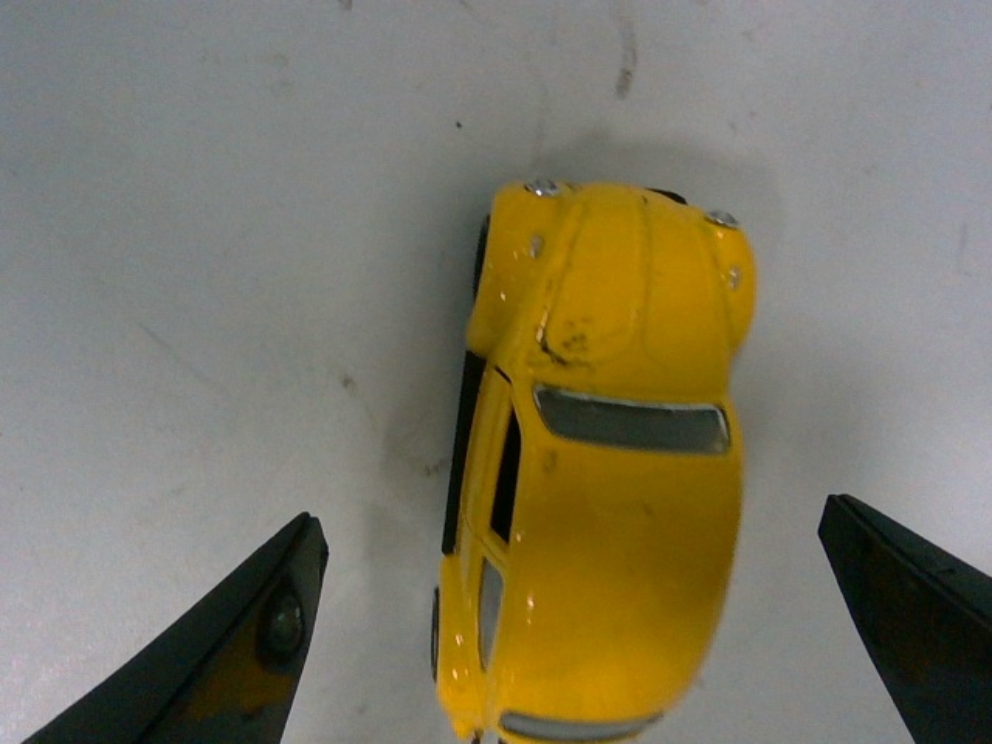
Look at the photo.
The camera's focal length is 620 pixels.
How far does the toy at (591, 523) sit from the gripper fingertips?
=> ~0.021 m
